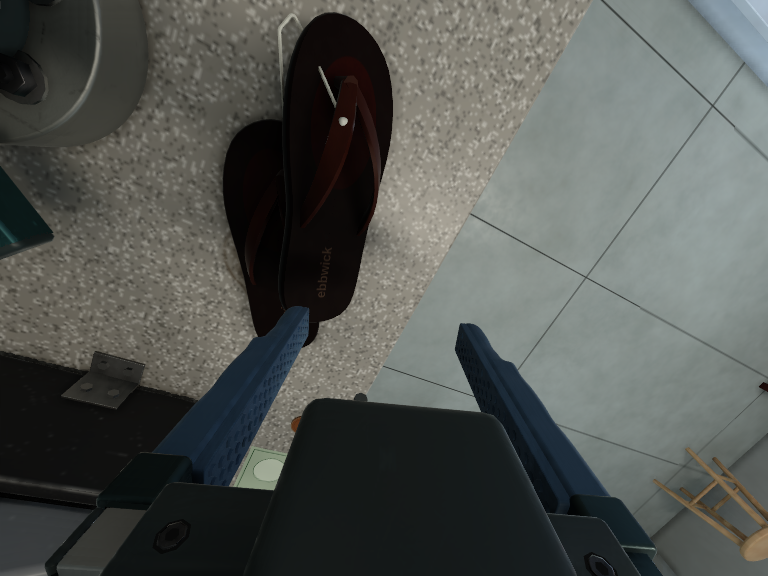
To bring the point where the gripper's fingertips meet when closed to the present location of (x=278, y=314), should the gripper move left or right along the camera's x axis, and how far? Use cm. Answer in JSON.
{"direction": "left", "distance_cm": 9.2}

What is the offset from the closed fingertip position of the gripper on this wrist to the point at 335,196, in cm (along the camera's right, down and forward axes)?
(-3.2, -8.3, 3.5)

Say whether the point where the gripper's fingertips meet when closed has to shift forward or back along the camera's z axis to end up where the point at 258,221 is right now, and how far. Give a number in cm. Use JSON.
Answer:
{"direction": "forward", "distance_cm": 4.4}

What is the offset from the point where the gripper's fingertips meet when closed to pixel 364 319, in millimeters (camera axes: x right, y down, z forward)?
(-19, 8, 130)

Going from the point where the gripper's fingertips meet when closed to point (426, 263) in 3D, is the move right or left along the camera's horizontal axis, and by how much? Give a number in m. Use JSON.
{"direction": "right", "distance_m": 0.040}

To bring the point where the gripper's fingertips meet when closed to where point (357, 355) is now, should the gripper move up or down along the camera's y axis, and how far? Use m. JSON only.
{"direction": "down", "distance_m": 0.047}

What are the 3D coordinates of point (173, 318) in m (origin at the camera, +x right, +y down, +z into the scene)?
(-0.186, 0.027, 0.270)

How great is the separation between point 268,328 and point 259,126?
161 mm

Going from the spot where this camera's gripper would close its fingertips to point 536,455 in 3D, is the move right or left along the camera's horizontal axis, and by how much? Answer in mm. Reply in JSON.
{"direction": "right", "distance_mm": 42}

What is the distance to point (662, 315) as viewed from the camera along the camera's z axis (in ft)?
4.962

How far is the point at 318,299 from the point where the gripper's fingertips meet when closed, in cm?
7.0

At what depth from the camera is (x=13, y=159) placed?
0.211 m

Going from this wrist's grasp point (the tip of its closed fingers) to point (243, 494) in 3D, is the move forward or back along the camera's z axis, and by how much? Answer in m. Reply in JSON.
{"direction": "back", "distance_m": 0.113}

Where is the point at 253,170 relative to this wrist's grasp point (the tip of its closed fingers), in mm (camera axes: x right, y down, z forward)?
(-95, -108, 56)

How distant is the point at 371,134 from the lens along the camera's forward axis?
6.91 inches

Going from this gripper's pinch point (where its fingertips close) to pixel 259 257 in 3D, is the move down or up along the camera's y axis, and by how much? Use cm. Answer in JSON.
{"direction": "up", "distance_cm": 4.7}

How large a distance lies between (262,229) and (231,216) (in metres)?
0.040

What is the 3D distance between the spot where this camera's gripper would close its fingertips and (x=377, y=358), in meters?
0.158

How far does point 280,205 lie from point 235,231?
5.2 centimetres

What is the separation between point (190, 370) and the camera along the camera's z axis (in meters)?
0.291
